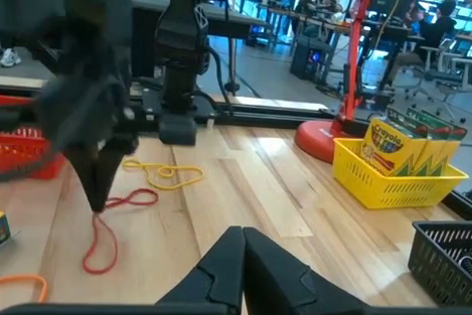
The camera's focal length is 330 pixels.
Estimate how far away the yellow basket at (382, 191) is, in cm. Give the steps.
Physical span ≈ 15.6 cm
Edge pixels: (333, 164), (445, 197)
Apparent span = √((445 - 333)² + (197 - 164)²) = 117 px
Depth = focal length · physical span / apparent span = 330 · 15.6 / 117 = 44.0 cm
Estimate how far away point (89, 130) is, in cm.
24.3
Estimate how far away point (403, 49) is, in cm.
364.3
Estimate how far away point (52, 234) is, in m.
0.302
